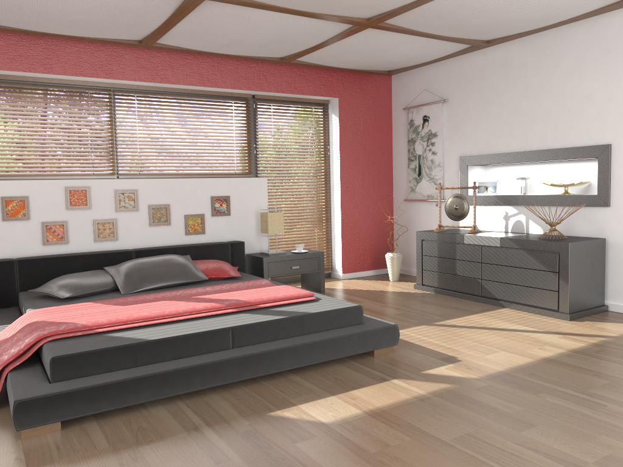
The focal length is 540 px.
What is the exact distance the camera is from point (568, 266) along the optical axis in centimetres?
417

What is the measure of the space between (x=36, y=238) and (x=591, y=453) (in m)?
4.26

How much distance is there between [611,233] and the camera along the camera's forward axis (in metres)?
4.43

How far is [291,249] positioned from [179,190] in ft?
5.11

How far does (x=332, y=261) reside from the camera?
6.51 m

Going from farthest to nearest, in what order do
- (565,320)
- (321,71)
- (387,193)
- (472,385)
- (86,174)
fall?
(387,193) > (321,71) > (86,174) > (565,320) > (472,385)

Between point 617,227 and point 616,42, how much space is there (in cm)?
147

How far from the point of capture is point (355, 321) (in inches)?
137

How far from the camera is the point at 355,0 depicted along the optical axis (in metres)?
3.65

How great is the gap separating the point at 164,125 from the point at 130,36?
1065 millimetres

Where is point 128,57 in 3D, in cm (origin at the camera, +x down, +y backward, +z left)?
(-161, -494, 168)

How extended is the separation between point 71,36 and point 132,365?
3027 millimetres

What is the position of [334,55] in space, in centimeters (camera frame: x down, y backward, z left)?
(-172, -520, -22)

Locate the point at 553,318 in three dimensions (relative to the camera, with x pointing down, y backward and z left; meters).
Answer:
(0.67, -4.27, -1.92)

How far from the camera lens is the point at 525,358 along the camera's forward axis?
130 inches

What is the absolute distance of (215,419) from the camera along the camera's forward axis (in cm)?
253

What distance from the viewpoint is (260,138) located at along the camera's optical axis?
5.87 meters

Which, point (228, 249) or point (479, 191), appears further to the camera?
point (479, 191)

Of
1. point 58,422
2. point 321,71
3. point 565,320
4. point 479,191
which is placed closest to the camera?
point 58,422

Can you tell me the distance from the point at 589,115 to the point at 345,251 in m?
2.92

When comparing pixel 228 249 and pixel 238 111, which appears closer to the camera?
pixel 228 249

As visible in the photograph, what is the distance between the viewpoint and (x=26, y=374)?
2.67m

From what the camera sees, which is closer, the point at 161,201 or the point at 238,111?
the point at 161,201
